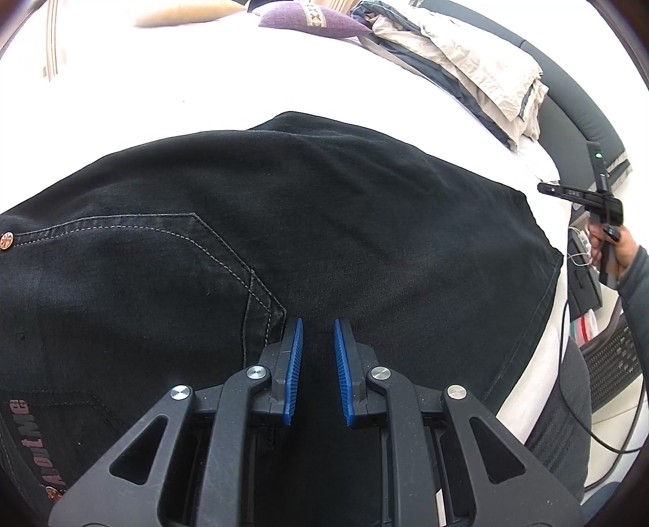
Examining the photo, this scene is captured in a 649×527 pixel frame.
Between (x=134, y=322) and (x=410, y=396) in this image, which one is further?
(x=134, y=322)

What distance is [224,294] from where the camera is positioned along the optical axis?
5.22 inches

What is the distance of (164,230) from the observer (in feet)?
0.424

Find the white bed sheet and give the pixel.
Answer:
(203, 81)

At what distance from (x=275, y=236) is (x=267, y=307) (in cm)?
4.6

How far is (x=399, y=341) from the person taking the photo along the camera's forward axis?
6.34 inches

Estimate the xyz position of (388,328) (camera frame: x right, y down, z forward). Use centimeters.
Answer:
(4.6, 4.5, 16.2)

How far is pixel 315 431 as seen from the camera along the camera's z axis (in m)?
0.123

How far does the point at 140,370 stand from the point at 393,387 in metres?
0.124

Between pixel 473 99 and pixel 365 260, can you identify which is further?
pixel 473 99

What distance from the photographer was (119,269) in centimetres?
10.9

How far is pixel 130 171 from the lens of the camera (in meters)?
0.128

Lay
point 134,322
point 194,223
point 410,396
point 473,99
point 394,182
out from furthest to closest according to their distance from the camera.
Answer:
point 473,99 → point 394,182 → point 194,223 → point 134,322 → point 410,396

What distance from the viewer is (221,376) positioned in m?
0.112

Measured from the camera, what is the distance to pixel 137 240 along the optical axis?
0.119 metres

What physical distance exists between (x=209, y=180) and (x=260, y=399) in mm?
142

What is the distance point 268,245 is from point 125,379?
0.120 meters

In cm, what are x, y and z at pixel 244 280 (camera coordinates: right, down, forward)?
(-4.3, 1.0, 14.0)
